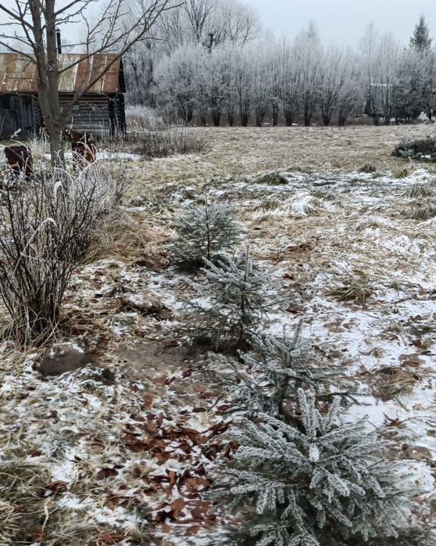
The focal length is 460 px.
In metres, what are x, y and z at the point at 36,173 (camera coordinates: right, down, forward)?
(-1.41, -0.78, 3.54)

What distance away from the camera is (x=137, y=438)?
239 centimetres

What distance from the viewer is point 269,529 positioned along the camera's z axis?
152cm

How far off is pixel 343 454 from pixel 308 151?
13381 mm

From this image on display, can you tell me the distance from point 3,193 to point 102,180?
236 centimetres

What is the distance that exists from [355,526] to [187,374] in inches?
60.3

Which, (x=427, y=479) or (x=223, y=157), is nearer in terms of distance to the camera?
(x=427, y=479)

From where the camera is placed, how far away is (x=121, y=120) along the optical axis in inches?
767

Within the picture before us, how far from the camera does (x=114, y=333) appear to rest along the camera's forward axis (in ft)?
10.8

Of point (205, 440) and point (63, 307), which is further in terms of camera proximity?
point (63, 307)

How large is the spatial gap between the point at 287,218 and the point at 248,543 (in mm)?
4881

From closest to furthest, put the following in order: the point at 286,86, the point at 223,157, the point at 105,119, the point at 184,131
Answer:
1. the point at 223,157
2. the point at 184,131
3. the point at 105,119
4. the point at 286,86

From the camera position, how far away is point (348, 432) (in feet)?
5.67

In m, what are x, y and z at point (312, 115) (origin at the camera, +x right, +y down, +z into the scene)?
(6.92, -11.49, 32.78)

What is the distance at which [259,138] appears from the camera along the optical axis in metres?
19.8

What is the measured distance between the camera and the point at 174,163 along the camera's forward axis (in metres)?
11.5

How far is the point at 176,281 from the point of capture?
4258 millimetres

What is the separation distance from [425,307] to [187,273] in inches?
82.9

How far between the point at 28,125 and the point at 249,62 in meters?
18.1

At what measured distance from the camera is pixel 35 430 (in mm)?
2348

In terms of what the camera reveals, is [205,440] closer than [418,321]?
Yes

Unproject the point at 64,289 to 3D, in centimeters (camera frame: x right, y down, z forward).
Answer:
(-105, 11, 316)

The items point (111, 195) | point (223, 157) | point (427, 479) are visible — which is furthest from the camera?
point (223, 157)
